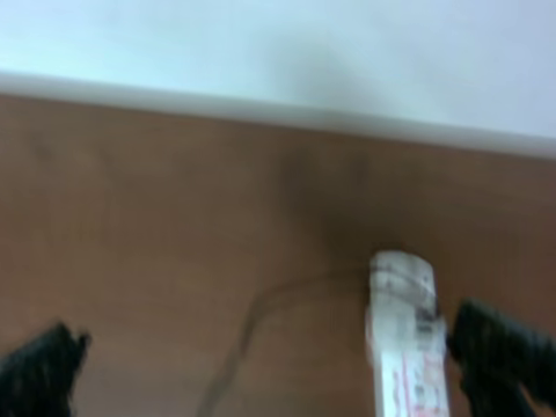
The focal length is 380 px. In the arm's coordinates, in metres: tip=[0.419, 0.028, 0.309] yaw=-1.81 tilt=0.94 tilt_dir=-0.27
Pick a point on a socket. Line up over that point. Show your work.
Socket: at (404, 341)
Going straight down, the gripper lands at: (232, 398)
Error right in the picture ≈ 0.156 m
Error up in the picture ≈ 0.047 m
Picture right, in the arm's axes = (cos(yaw), sin(yaw)) = (cos(-1.81), sin(-1.81)) = (-0.237, -0.972)
Picture up, in the arm's axes = (-sin(yaw), cos(yaw)) = (0.972, -0.237)
Move = error right · picture right + error up · picture up = 0.156 · (-0.237, -0.972) + 0.047 · (0.972, -0.237) = (0.009, -0.163) m
Goal = tip + move = (0.419, 0.028) + (0.009, -0.163) = (0.428, -0.135) m
Distance to move = √(0.009² + (-0.163)²) = 0.163 m
Lined up before moving (within 0.02 m)? 0.163 ≥ 0.02, so no
